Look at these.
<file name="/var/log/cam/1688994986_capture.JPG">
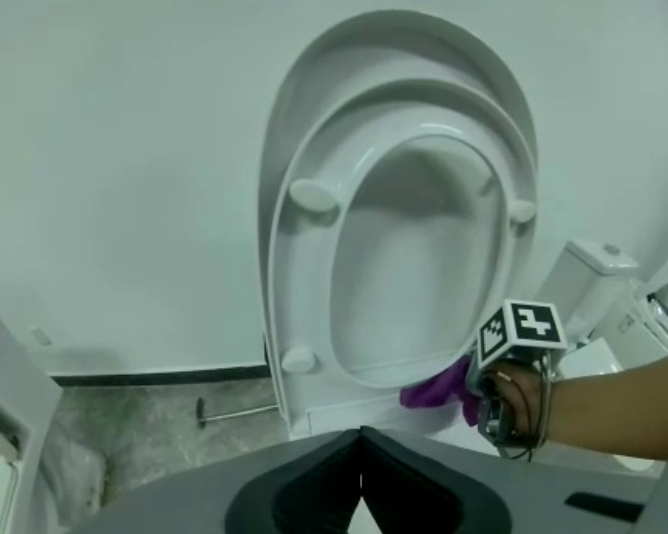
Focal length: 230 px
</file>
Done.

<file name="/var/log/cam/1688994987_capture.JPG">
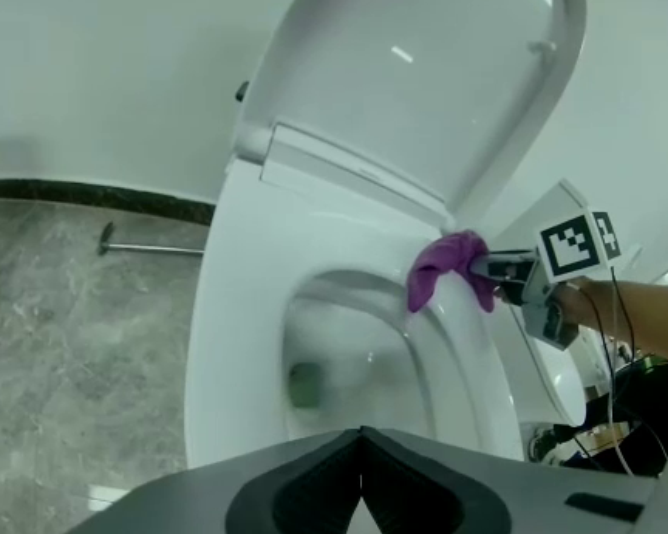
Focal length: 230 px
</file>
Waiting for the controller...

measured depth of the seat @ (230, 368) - 14.3 centimetres
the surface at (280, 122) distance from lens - 29.7 centimetres
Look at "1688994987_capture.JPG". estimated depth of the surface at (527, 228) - 53.0 centimetres
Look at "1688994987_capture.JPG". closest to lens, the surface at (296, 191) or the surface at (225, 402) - the surface at (225, 402)
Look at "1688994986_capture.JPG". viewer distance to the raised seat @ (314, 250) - 23.2 centimetres
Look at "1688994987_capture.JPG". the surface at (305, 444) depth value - 8.0 centimetres
